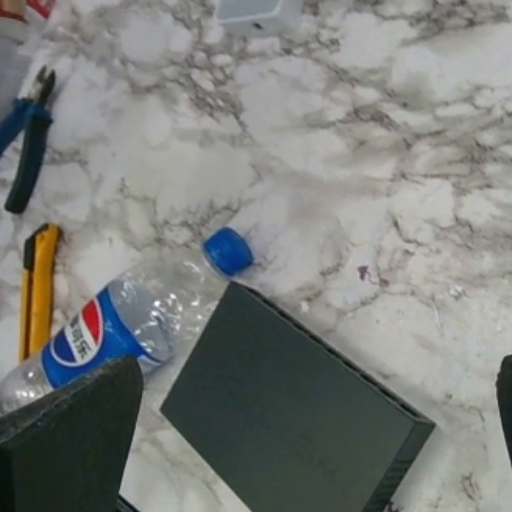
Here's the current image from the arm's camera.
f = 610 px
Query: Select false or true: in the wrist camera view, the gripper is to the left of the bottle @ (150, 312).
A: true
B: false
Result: B
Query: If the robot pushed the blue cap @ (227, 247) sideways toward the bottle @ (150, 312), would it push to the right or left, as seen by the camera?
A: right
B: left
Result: B
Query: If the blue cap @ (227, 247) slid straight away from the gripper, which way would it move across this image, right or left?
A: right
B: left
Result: B
